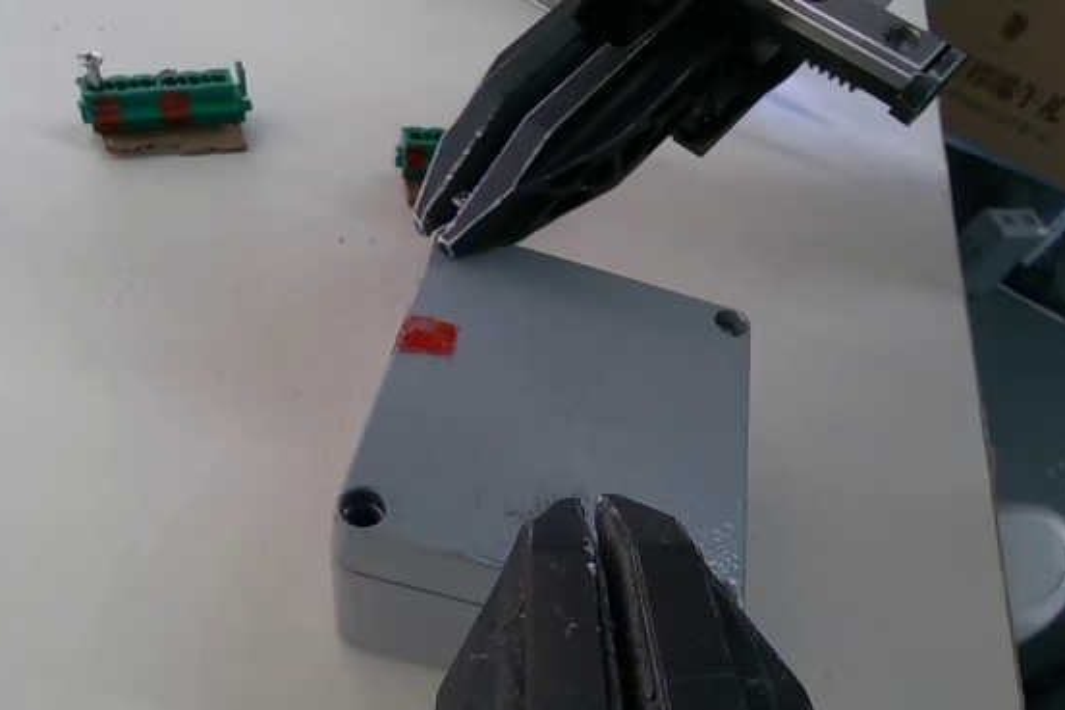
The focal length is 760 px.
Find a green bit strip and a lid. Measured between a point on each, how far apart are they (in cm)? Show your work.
Green bit strip: pixel (168, 103), depth: about 22.6 cm
Lid: pixel (568, 413), depth: about 14.1 cm
Offset across the image: about 15.2 cm
Depth offset = 22.6 - 14.1 = 8.5 cm
Distance = sqrt(offset across the image^2 + depth offset^2) = sqrt(15.2^2 + 8.5^2) = 17.4 cm
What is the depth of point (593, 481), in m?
0.135
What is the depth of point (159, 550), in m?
0.167
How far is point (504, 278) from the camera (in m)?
0.155
